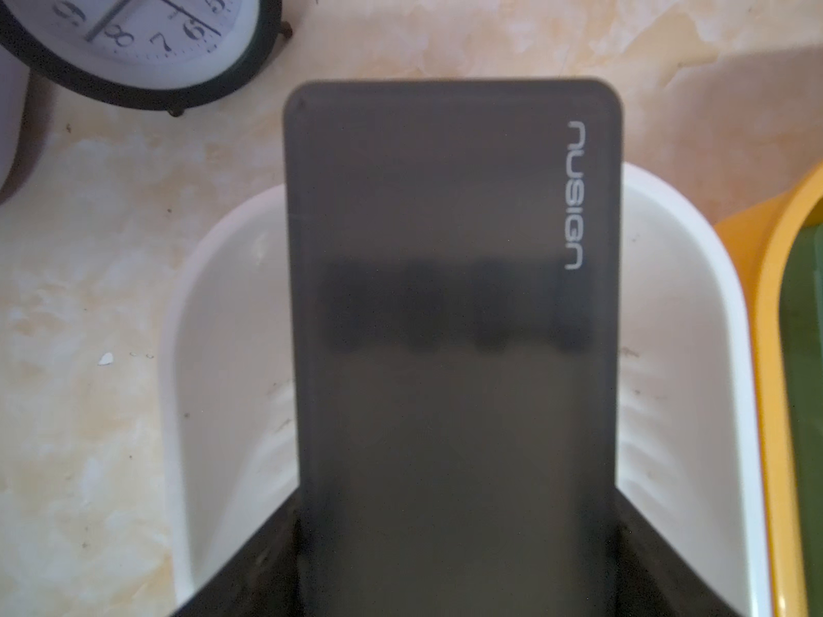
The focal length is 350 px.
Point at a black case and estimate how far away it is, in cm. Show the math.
Location: (454, 185)
Opposite edges: (294, 348), (616, 348)
Size in pixels = 616 - 294 = 322 px
Real size: about 6.7 cm
Distance from the camera = focal length * real size / size in pixels = 350 * 6.7 / 322 = 7.3 cm
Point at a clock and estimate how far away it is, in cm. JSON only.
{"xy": [145, 54], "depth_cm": 13.0}
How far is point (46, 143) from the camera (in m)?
0.160
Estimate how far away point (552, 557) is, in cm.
7.5
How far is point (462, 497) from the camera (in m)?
0.074
